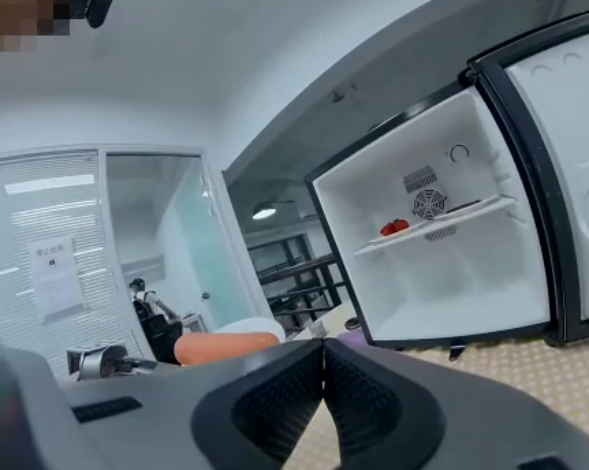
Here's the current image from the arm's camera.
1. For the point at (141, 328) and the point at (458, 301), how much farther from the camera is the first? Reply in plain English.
Around 77.2 centimetres, I think.
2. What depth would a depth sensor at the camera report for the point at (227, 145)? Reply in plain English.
Maybe 195.3 centimetres.
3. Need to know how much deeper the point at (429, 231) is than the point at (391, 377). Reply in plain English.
It's 27.5 centimetres deeper.
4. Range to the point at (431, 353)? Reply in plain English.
About 32.8 centimetres.
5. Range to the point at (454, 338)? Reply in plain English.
Approximately 29.2 centimetres.
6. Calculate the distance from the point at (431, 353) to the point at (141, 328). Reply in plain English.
157.5 centimetres or so.
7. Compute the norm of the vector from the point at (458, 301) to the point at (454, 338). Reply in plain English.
Close to 13.4 centimetres.
